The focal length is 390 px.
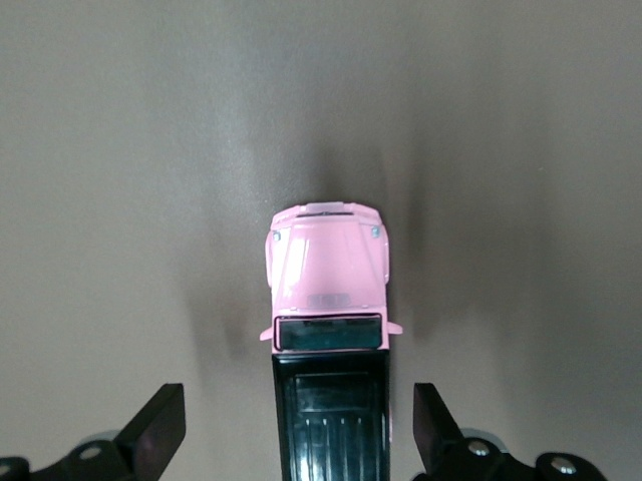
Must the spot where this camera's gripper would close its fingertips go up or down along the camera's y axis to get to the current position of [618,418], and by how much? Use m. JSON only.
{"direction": "down", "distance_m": 0.023}

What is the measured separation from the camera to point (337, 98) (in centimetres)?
16.4

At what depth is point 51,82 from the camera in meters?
0.165

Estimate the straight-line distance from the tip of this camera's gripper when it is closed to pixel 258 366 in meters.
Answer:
0.032

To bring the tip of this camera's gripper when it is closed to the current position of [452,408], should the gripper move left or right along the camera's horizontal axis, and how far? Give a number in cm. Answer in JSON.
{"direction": "right", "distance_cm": 7.4}

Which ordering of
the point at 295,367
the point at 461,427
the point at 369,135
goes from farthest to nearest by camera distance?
the point at 461,427 > the point at 369,135 > the point at 295,367

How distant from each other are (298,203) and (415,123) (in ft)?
0.201

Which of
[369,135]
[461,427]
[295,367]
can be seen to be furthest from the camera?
[461,427]

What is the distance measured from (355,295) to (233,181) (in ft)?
0.244

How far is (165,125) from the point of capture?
0.167m

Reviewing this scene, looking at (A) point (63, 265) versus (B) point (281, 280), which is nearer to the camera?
(B) point (281, 280)

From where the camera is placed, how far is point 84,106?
166 mm

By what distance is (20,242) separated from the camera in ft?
0.584

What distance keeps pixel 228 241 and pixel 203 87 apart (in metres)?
0.067

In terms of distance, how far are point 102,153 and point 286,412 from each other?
13.4cm

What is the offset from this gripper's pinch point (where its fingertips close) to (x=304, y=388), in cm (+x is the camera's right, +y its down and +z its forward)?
(0.3, -1.1, -2.6)

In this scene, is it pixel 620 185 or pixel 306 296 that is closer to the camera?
pixel 306 296

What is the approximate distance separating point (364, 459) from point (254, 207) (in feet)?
0.363

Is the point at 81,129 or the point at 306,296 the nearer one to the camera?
the point at 306,296

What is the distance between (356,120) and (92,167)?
0.388ft

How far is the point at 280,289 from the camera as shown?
0.486 feet

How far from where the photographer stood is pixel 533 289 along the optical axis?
7.03 inches

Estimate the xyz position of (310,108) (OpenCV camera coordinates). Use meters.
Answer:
(-0.006, -0.058, 0.165)

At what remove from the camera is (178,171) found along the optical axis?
17.1 cm

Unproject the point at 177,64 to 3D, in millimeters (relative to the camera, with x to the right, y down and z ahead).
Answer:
(-62, -76, 163)

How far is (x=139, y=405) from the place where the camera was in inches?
7.60

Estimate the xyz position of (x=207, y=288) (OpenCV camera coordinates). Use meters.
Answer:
(-0.054, 0.020, 0.181)
